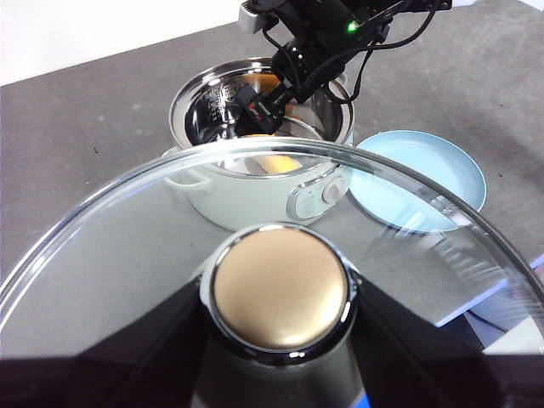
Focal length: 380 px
depth order the spot at pixel column 212, row 214 vs the spot at pixel column 204, row 283 - farther: the spot at pixel column 212, row 214
the spot at pixel column 184, row 214 z-depth: 22.0 in
the spot at pixel column 242, row 216 z distance from camera: 18.6 in
